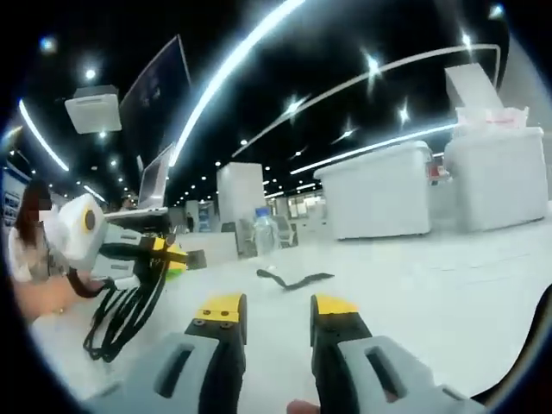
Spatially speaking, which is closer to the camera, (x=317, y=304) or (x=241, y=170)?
(x=317, y=304)

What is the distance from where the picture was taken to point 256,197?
189.79 inches

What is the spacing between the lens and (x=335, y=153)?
4.663 m

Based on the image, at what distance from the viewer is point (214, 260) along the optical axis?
1.812m

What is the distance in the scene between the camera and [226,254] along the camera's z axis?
192.9cm

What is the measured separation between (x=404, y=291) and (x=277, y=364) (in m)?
0.176

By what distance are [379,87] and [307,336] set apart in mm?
3630

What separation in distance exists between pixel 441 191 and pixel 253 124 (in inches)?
145.34

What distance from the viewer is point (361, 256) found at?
1.290 feet

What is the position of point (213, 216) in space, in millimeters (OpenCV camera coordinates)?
(-2007, 242, 4945)

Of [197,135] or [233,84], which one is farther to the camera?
[197,135]

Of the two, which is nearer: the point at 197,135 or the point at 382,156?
the point at 382,156

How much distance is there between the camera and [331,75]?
2286mm

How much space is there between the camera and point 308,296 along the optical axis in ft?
0.776

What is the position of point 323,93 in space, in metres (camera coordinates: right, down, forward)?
(0.637, -1.859, 2.516)

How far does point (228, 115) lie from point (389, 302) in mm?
3668

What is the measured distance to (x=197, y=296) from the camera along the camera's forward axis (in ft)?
0.847

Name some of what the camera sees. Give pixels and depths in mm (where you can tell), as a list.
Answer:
- coiled cable (121, 323)
- white desktop (448, 293)
- white storage bins (379, 203): 519 mm
- water bottle (265, 231)
- black Velcro strap (297, 285): 279 mm
